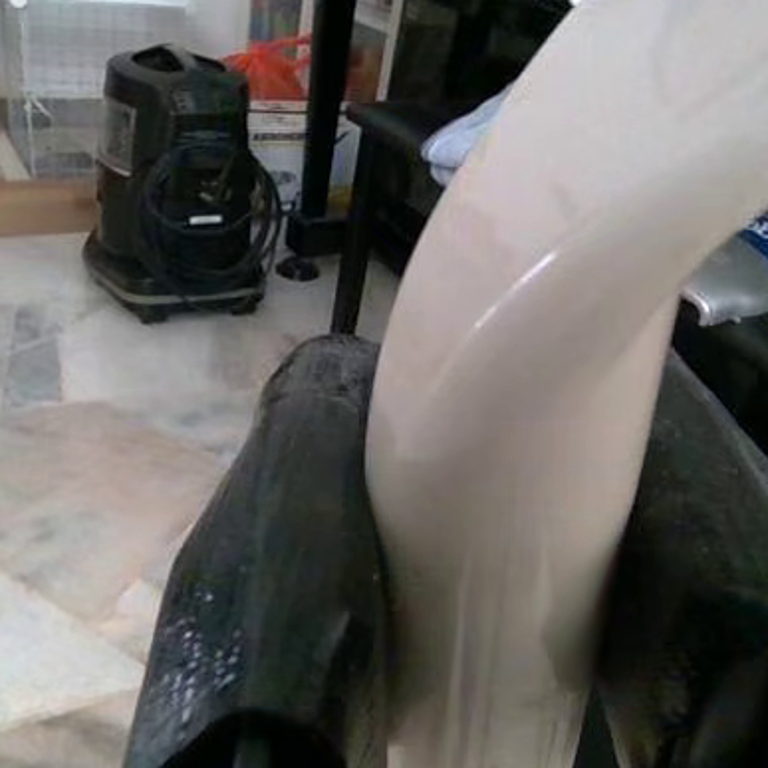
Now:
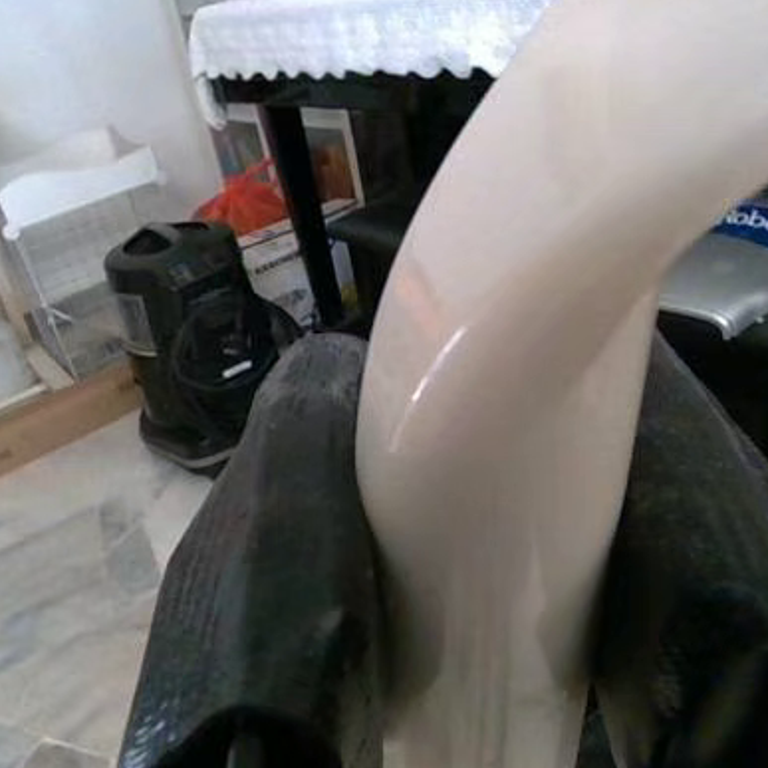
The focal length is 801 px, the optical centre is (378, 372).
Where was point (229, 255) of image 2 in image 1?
[238, 102]
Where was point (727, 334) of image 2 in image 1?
[704, 320]
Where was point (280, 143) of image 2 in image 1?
[326, 12]
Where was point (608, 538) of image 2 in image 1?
on the gripper
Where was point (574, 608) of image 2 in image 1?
on the gripper
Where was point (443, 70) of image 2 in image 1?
out of view
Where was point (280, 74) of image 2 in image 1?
out of view
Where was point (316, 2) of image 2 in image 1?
out of view
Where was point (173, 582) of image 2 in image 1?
on the gripper
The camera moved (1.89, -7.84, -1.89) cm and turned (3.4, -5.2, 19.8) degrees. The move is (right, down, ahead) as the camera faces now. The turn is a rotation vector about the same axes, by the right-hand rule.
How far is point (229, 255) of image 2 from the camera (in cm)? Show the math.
Same point in image 1: (238, 102)
Lens distortion: small
With the camera's turn undone = (238, 102) rotated by (-3.4, 5.2, -19.8) degrees = (240, 206)
Parallax in y = 206 - 255 = -49 px
Pixels from centre = 206 - 372 = -166 px
Depth = (focal length · move down - pixels from centre · move ahead) / parallax = (801 · (-7.84) - (-166) · (-1.89)) / (-49) = (-6279.84 - 313.74) / (-49) = -6593.58 / (-49) = 134.6 cm
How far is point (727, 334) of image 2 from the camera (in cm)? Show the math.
Same point in image 1: (704, 320)
Lens distortion: small
With the camera's turn undone = (704, 320) rotated by (-3.4, 5.2, -19.8) degrees = (758, 242)
Parallax in y = 242 - 334 = -92 px
Pixels from centre = 242 - 372 = -130 px
Depth = (focal length · move down - pixels from centre · move ahead) / parallax = (801 · (-7.84) - (-130) · (-1.89)) / (-92) = (-6279.84 - 245.7) / (-92) = -6525.54 / (-92) = 70.9 cm
